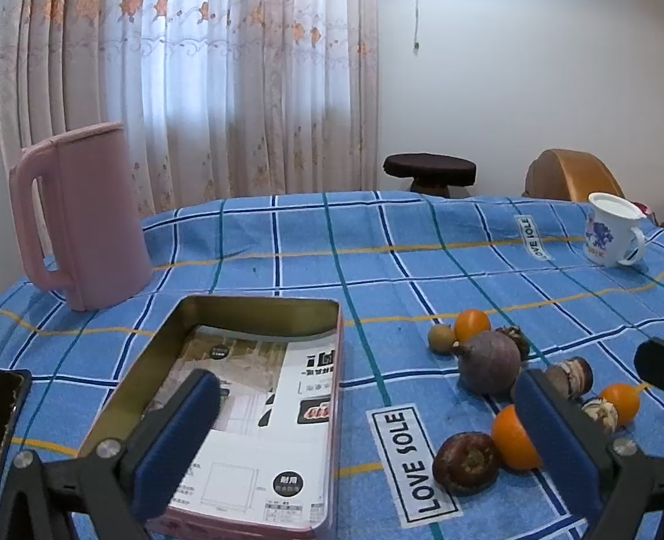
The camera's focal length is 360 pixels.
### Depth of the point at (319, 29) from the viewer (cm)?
166.7 centimetres

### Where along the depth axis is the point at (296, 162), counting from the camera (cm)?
180.4 centimetres

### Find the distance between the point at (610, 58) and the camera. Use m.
1.594 metres

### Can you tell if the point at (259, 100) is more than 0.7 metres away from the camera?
Yes

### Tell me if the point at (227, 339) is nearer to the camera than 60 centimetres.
Yes

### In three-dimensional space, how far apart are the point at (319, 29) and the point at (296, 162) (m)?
0.808 metres

